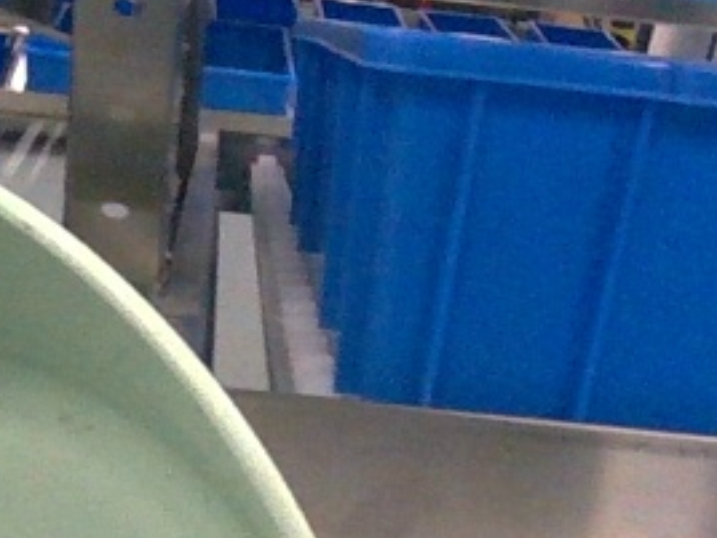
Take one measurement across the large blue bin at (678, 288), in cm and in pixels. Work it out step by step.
Actual span ≈ 15.4 cm
Opposite edges: (664, 430), (701, 65)
Span in the image = √((701 − 664)² + (430 − 65)²) = 367 px
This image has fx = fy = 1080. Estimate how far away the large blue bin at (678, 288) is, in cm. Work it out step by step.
Distance = focal length × actual span ÷ span in the image = 1080 × 15.4 ÷ 367 = 45.3 cm
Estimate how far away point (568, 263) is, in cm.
44.1
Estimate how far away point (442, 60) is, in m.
0.414
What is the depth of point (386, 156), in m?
0.428
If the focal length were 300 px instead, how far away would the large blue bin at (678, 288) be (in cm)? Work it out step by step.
Distance = focal length × actual span ÷ span in the image = 300 × 15.4 ÷ 367 = 12.6 cm
